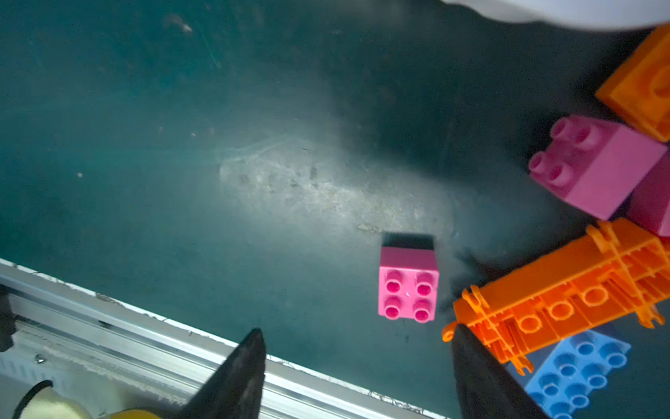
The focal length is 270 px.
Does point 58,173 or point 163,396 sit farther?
point 163,396

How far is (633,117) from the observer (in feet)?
0.342

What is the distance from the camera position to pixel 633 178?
3.85 inches

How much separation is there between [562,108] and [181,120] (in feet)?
0.659

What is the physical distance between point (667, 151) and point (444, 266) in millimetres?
114

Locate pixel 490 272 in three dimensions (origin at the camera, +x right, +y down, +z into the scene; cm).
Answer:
(9.4, 3.5, 15.7)

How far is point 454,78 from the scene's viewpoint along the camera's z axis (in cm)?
12.1

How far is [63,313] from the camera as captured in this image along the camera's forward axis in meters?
0.251

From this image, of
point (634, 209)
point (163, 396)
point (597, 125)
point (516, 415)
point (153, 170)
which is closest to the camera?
point (516, 415)

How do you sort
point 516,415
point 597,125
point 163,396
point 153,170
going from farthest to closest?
point 163,396 > point 153,170 > point 597,125 > point 516,415

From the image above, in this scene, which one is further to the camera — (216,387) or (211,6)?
(211,6)

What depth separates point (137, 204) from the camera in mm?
189

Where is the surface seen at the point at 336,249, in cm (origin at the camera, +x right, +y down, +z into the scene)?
(0.2, 2.3, 17.2)

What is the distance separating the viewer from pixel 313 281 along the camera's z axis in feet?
0.606

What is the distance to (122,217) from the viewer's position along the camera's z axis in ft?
0.644

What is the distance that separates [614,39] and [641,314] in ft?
0.413

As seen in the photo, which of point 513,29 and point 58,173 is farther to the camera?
point 58,173

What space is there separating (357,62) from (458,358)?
12.5cm

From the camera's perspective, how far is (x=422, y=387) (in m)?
0.203

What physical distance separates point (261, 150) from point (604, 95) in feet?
0.548

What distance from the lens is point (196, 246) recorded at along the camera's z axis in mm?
193

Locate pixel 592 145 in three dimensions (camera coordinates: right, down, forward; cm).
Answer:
(10.4, -2.4, 9.9)

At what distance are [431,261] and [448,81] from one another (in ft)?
0.293
